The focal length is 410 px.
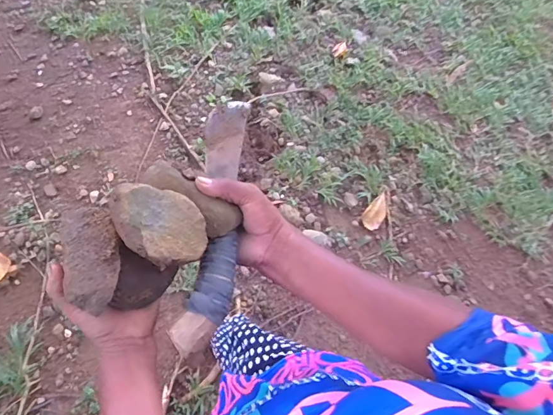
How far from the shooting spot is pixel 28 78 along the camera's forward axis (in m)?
1.779

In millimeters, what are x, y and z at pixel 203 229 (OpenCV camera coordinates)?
(-73, 22, 398)

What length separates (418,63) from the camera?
2397 mm

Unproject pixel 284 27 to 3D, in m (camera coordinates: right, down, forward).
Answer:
(0.022, -0.923, 2.210)

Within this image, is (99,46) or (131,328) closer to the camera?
(131,328)

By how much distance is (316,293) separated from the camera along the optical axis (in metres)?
0.420

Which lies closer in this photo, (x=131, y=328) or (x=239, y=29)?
(x=131, y=328)

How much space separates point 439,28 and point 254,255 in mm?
2556

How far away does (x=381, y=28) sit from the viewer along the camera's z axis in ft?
7.850

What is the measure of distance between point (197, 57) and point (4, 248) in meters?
1.238

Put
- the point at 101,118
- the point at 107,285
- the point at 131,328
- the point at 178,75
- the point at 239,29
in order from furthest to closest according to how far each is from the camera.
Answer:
1. the point at 239,29
2. the point at 178,75
3. the point at 101,118
4. the point at 131,328
5. the point at 107,285

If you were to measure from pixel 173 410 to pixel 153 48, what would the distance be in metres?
1.615

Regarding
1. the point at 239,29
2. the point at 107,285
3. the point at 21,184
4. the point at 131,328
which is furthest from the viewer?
the point at 239,29

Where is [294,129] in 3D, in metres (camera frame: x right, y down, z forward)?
(0.066, -0.346, 1.909)

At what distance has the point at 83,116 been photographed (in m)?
1.720

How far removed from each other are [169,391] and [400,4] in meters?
2.390

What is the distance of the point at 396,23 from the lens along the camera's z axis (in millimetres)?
2441

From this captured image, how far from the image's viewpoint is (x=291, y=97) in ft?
6.573

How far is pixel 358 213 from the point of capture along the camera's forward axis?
5.833ft

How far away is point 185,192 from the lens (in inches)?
15.89

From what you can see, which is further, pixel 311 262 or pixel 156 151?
pixel 156 151

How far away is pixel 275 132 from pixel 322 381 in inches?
59.49

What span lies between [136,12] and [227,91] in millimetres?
670
